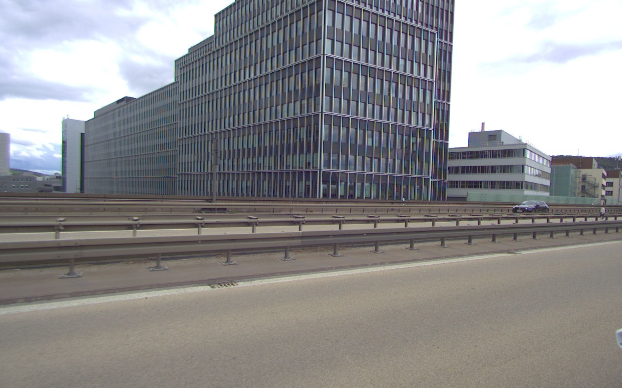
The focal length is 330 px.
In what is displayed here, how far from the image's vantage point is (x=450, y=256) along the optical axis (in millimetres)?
8527

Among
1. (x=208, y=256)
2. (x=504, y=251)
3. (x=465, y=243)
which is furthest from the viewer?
(x=465, y=243)

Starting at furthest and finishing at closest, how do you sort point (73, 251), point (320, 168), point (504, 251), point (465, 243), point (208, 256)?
point (320, 168)
point (465, 243)
point (504, 251)
point (208, 256)
point (73, 251)

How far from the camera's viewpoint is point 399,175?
58666mm

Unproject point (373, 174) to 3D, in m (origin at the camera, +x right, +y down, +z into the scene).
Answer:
(10.46, -3.17, 56.15)

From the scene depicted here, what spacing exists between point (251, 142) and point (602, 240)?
184 ft

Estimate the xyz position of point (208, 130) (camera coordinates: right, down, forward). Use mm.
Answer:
(-22337, -13277, 72621)

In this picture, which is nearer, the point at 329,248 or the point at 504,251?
the point at 329,248

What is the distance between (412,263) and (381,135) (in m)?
50.7

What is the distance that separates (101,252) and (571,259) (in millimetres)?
10624

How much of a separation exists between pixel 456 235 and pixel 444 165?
69.9m

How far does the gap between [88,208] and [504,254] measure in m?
19.3

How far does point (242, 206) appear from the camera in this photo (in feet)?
75.3

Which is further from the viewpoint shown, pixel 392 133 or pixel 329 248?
pixel 392 133

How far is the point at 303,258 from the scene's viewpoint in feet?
24.6

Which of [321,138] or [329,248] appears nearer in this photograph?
[329,248]

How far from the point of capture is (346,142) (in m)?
53.3

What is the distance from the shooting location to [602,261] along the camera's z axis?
8366 millimetres

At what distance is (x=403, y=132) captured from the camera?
58.9 meters

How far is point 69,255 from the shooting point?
5.18m

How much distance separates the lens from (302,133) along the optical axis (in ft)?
174

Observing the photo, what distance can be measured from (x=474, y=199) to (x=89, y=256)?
37.6 meters

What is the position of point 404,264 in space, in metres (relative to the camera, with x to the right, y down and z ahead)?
(2.09, 1.53, 7.44)
